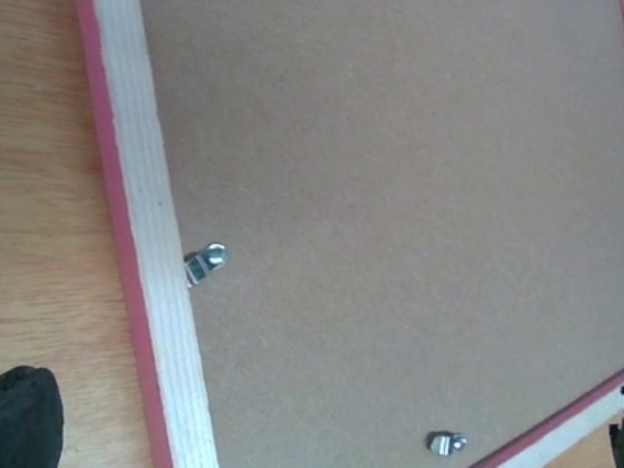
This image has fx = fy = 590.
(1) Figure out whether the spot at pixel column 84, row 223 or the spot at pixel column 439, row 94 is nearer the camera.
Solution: The spot at pixel column 84, row 223 is closer.
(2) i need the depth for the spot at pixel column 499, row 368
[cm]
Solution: Somewhere near 29.4 cm.
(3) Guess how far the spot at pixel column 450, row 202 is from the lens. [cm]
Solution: Approximately 27.5 cm.
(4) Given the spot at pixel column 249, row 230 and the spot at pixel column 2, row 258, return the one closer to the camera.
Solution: The nearer one is the spot at pixel column 2, row 258.
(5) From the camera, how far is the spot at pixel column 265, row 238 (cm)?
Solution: Estimated at 22.0 cm.
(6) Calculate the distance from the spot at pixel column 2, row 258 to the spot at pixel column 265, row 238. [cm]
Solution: About 8.6 cm, straight-line.
